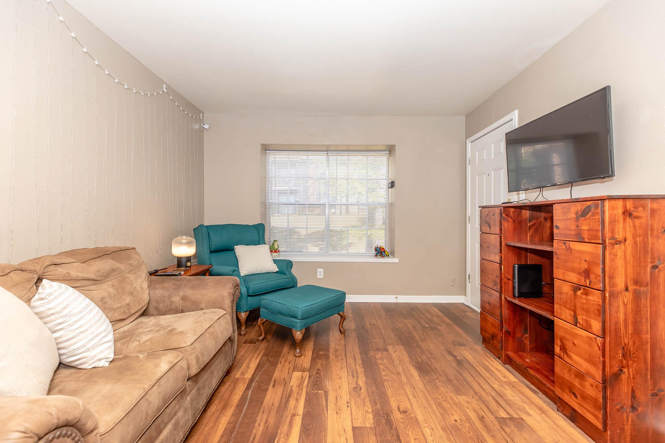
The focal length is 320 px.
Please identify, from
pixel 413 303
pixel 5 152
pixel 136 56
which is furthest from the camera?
pixel 413 303

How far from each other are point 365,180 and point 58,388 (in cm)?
383

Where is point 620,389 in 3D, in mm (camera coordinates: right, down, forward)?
(1349, 787, 1504)

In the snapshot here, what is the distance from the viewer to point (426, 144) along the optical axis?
4.18 m

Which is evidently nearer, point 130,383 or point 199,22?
point 130,383

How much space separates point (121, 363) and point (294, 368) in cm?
124

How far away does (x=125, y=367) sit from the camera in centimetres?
132

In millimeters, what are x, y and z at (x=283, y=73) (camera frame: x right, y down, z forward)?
(-448, -1344, 2908)

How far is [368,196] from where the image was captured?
4.50 metres

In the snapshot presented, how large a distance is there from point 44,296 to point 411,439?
5.75 feet

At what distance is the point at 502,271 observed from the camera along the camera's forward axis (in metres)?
2.40

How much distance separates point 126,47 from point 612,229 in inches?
132

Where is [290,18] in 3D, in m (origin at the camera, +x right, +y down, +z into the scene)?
(-0.27, -1.34, 2.11)

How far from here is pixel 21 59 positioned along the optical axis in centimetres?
166

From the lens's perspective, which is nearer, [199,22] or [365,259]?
[199,22]

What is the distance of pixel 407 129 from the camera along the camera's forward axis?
13.7 ft

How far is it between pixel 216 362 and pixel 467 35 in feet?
9.10

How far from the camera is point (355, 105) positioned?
148 inches

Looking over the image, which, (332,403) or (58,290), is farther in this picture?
(332,403)

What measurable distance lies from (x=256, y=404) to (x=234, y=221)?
2664 millimetres

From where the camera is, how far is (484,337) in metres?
2.67

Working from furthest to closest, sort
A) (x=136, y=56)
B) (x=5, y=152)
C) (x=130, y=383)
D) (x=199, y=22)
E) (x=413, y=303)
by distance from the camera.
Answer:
(x=413, y=303) → (x=136, y=56) → (x=199, y=22) → (x=5, y=152) → (x=130, y=383)

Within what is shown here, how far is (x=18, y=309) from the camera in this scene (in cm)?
112
